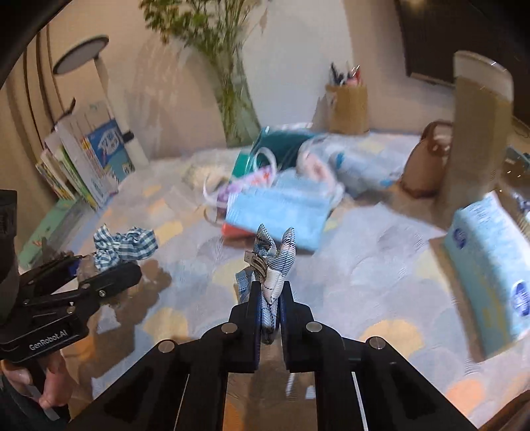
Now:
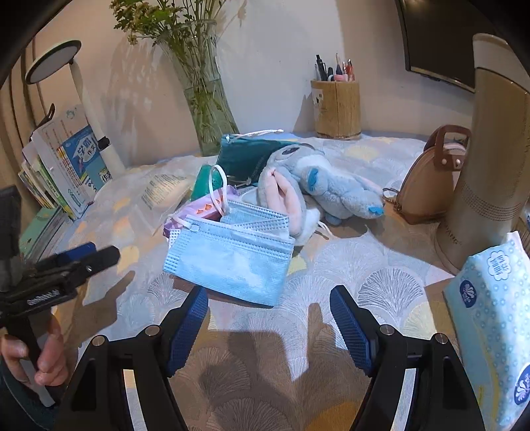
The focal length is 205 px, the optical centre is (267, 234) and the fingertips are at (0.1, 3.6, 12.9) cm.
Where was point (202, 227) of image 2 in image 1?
[258, 191]
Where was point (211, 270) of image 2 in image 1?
[268, 221]
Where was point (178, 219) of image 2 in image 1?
[236, 186]
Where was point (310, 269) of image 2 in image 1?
[340, 227]
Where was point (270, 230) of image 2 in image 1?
[312, 192]
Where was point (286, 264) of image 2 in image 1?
[324, 218]
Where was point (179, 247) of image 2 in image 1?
[239, 205]
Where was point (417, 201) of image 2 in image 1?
[417, 179]
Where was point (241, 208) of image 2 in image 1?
[286, 180]
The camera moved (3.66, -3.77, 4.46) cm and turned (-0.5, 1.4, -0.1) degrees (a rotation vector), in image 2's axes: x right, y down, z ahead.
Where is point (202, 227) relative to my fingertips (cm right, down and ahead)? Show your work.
In image 1: (258, 191)
Lens distortion: small
Without the rotation = (258, 191) rotated by (0.5, -1.4, 0.1) degrees = (253, 189)
Disparity in x = 253 - 202 = 51 px
Pixels from centre = 253 - 267 = -14 px
Depth = (focal length × move right - pixels from centre × move ahead) / disparity = (205 × 3.66 - (-14) × 4.46) / 51 = (750.3 - (-62.44)) / 51 = 812.74 / 51 = 15.9 cm
Right of the camera ≈ -5.2 cm
Down from the camera ≈ -0.6 cm
From the fingertips = (right, down, depth) - fingertips = (-5.2, -0.6, 15.9) - (0.1, 3.6, 12.9) = (-5.3, -4.2, 3.0) cm
Between the fingers? no
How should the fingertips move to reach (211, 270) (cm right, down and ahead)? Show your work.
In image 1: (268, 221)
Lens distortion: small
Without the rotation = (268, 221) rotated by (0.5, -1.4, 0.1) degrees = (263, 219)
Disparity in x = 263 - 211 = 52 px
Pixels from centre = 263 - 267 = -4 px
Depth = (focal length × move right - pixels from centre × move ahead) / disparity = (205 × 3.66 - (-4) × 4.46) / 52 = (750.3 - (-17.84)) / 52 = 768.14 / 52 = 14.8 cm
Right of the camera ≈ -4.2 cm
Down from the camera ≈ 2.7 cm
From the fingertips = (right, down, depth) - fingertips = (-4.2, 2.7, 14.8) - (0.1, 3.6, 12.9) = (-4.3, -0.9, 1.9) cm
Between the fingers? no
